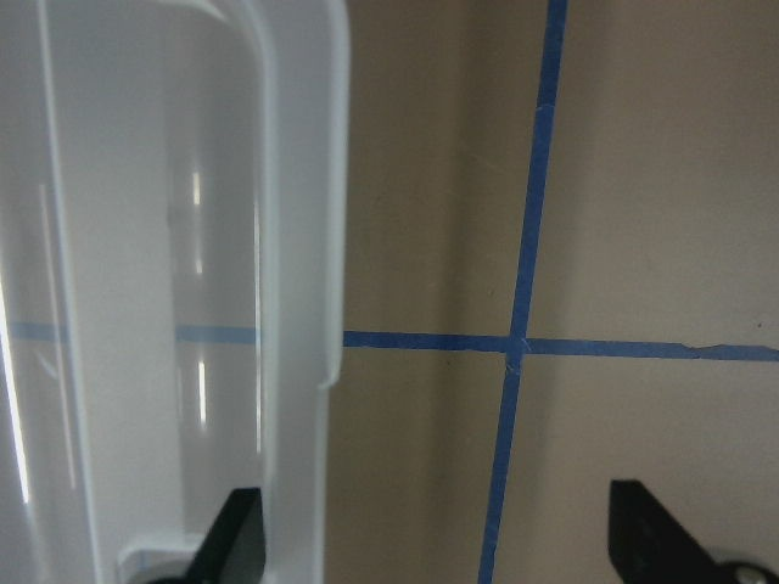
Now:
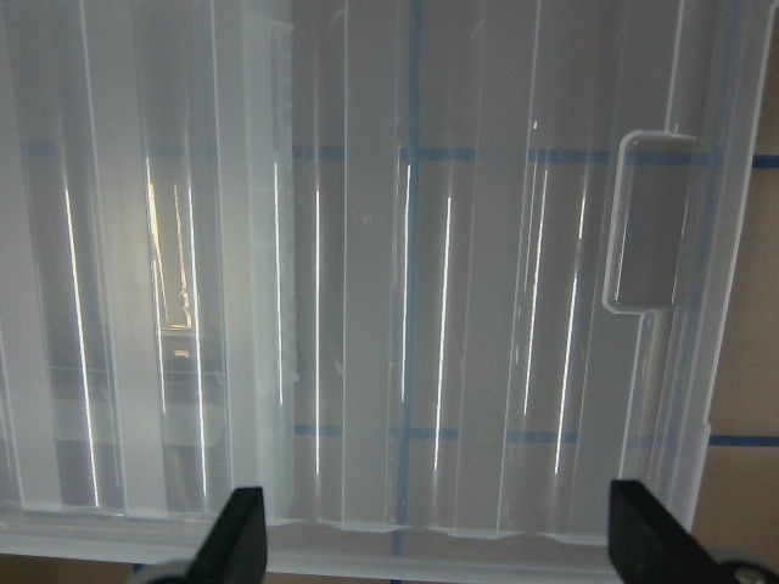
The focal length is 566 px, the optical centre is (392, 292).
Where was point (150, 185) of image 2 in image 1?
out of view
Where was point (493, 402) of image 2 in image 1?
out of view
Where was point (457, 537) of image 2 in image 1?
out of view
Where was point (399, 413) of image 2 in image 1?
out of view
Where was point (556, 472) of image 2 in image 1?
out of view
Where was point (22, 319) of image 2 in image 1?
out of view
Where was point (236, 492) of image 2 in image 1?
on the gripper
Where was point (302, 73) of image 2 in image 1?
out of view
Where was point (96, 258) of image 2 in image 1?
out of view
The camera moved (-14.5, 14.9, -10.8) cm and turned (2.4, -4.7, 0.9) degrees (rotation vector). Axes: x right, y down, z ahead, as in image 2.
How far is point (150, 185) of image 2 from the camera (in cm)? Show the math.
Same point in image 1: out of view, so can't triangulate
Estimated depth ≈ 44.3 cm
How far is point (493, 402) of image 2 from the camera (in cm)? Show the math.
Same point in image 1: out of view, so can't triangulate
Estimated depth ≈ 49.2 cm
